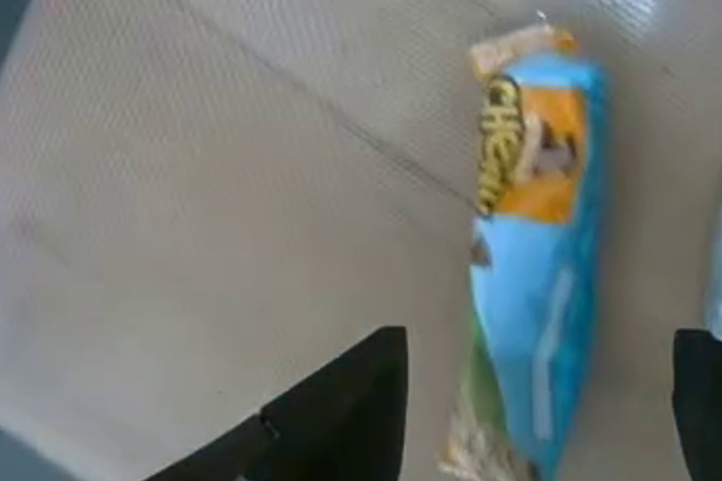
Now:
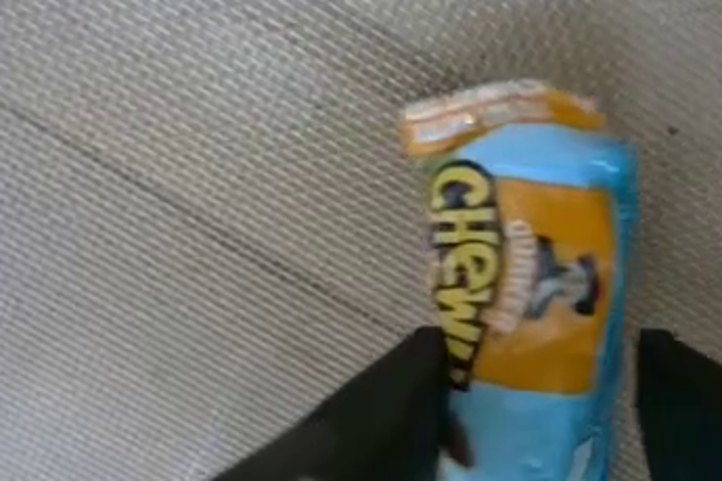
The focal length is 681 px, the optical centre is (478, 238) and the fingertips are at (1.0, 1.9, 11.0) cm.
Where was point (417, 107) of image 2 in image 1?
[479, 45]
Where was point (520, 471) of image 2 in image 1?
[518, 275]
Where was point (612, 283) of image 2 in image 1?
[585, 153]
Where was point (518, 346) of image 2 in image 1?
[524, 193]
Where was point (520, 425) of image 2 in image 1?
[520, 243]
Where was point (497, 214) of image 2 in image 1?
[520, 110]
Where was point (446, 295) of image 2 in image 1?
[486, 164]
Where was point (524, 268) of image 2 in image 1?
[533, 145]
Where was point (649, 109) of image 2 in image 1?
[655, 60]
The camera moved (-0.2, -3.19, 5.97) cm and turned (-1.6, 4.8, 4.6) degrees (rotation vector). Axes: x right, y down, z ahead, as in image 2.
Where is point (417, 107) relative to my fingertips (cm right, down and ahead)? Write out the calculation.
Match in image 1: (479, 45)
Lens distortion: small
With the camera's turn undone = (479, 45) rotated by (1.6, -4.8, -4.6) degrees = (405, 26)
Disparity in y = 26 - 107 = -81 px
Pixels from centre = 26 - 238 = -212 px
Depth = (focal length * move down - pixels from centre * move ahead) / disparity = (681 * (-3.19) - (-212) * 5.97) / (-81) = (-2172.39 - (-1265.64)) / (-81) = -906.75 / (-81) = 11.2 cm
Right of the camera = (x - centre x) * depth / focal length = (417 - 478) * 11.2 / 681 = -1.0 cm
Down from the camera = (y - centre y) * depth / focal length = (107 - 238) * 11.2 / 681 = -2.2 cm
From the fingertips = (right, down, depth) - fingertips = (-1.0, -2.2, 11.2) - (1.0, 1.9, 11.0) = (-2.0, -4.1, 0.2) cm
Between the fingers? no
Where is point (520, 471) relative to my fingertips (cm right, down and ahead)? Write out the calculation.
Match in image 1: (518, 275)
Lens distortion: small
With the camera's turn undone = (518, 275) rotated by (1.6, -4.8, -4.6) degrees = (463, 255)
Disparity in y = 255 - 471 = -216 px
Pixels from centre = 255 - 238 = 17 px
Depth = (focal length * move down - pixels from centre * move ahead) / disparity = (681 * (-3.19) - 17 * 5.97) / (-216) = (-2172.39 - 101.49) / (-216) = -2273.88 / (-216) = 10.5 cm
Right of the camera = (x - centre x) * depth / focal length = (520 - 478) * 10.5 / 681 = 0.6 cm
Down from the camera = (y - centre y) * depth / focal length = (471 - 238) * 10.5 / 681 = 3.6 cm
From the fingertips = (right, down, depth) - fingertips = (0.6, 3.6, 10.5) - (1.0, 1.9, 11.0) = (-0.4, 1.7, -0.5) cm
Between the fingers? maybe
